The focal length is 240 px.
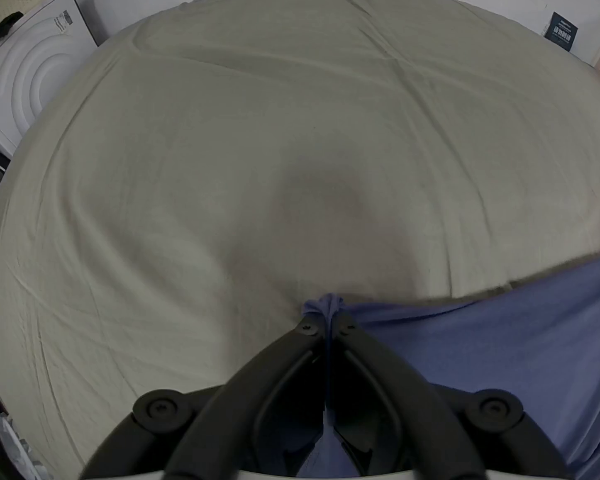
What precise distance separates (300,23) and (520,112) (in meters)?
0.28

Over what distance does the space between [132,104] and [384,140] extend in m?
0.26

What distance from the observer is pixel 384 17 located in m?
0.22

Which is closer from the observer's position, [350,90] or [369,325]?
[369,325]

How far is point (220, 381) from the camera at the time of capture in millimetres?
103

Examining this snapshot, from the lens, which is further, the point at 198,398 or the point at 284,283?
the point at 284,283

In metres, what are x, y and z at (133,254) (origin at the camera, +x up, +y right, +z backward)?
(-0.013, -0.109, -0.132)

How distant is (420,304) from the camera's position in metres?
0.10

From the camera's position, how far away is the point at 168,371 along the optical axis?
108 mm

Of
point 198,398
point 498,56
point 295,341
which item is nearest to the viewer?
point 198,398

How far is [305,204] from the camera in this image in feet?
0.42

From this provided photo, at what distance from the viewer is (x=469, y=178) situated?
0.12 metres

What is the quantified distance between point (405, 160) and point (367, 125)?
36mm

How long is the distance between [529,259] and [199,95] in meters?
0.28

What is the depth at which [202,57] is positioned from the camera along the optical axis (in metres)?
0.20

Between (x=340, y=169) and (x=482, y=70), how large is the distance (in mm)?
234

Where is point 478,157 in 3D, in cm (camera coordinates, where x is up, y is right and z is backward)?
(5.4, 12.4, -12.5)

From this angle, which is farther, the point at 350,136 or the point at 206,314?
the point at 350,136

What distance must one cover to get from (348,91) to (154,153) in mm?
162

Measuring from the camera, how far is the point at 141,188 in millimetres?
147

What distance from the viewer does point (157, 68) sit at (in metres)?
0.21

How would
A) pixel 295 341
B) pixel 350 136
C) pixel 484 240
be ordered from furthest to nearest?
pixel 350 136 > pixel 484 240 > pixel 295 341

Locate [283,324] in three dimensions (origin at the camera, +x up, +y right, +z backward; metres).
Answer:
(-0.041, -0.009, -0.110)
